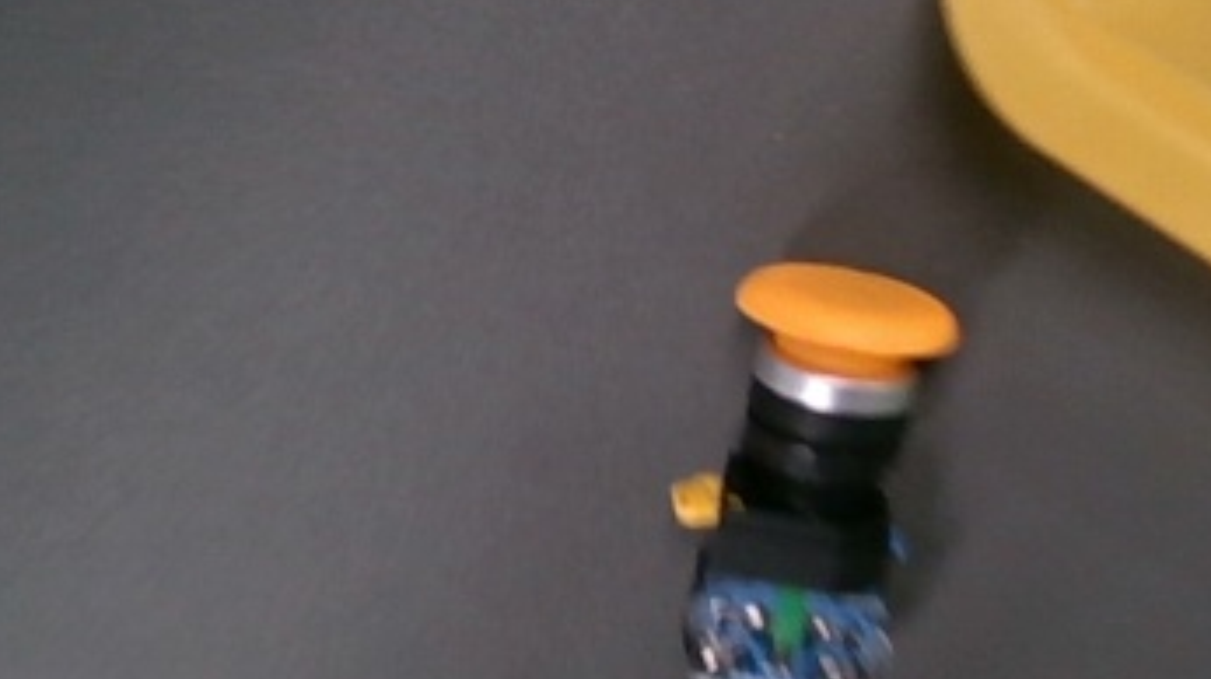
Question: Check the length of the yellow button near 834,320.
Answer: 3.7 cm.

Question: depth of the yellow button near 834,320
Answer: 21.7 cm.

